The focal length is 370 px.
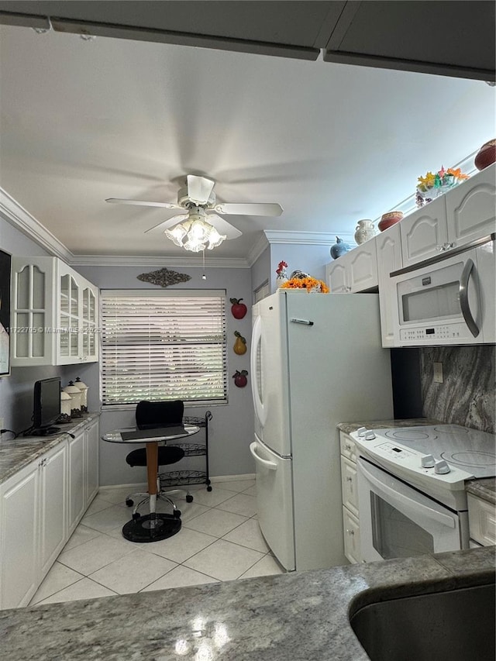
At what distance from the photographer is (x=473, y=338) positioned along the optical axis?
1.67 m

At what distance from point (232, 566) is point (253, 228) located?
2.57 meters

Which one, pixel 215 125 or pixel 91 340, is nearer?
pixel 215 125

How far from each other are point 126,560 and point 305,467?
1.44 meters

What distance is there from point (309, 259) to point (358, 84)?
6.25ft

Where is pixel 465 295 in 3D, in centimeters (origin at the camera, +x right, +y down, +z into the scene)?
(97, -16, 166)

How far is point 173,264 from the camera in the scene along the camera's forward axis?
418 cm

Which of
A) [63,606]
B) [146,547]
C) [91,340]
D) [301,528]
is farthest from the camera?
[91,340]

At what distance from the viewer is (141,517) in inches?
127

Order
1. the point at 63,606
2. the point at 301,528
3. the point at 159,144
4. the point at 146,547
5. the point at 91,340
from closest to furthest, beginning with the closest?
1. the point at 63,606
2. the point at 159,144
3. the point at 301,528
4. the point at 146,547
5. the point at 91,340

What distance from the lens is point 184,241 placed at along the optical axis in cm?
316

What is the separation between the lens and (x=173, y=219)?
2342 millimetres

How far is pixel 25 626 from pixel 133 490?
12.0 feet

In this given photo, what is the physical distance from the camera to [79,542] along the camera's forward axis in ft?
9.36

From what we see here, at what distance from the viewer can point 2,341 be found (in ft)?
7.83

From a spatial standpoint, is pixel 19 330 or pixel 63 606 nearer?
pixel 63 606

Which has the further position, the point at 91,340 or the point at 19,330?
the point at 91,340

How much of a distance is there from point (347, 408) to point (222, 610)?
2.00 meters

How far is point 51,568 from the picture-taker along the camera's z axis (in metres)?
2.48

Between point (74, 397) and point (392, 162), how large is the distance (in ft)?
10.8

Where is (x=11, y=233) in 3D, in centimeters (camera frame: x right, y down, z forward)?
(-171, -70, 269)

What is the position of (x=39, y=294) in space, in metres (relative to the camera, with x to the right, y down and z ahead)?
(-1.53, -0.26, 2.73)

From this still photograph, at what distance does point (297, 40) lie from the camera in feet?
1.64
